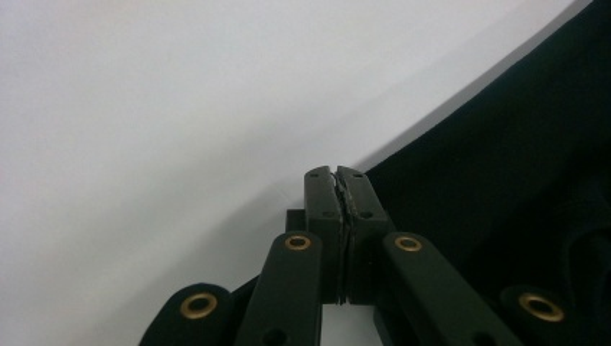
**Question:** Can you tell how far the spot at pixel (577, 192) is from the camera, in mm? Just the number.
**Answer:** 153

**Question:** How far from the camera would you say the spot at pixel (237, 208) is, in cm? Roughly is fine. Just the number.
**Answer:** 14

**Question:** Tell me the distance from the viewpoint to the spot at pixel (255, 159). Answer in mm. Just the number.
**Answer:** 154

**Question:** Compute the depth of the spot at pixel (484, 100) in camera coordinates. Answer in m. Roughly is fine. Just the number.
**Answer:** 0.18

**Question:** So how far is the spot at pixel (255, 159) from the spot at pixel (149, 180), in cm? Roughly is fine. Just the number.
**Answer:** 5

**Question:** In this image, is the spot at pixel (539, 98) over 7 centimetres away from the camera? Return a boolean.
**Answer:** true

